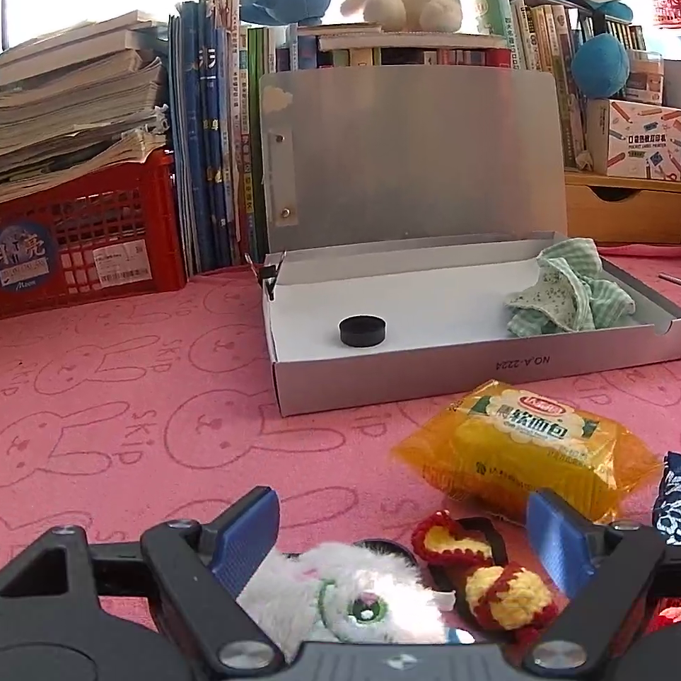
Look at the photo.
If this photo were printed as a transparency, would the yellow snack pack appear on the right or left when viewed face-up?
right

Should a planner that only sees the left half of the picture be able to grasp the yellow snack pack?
no

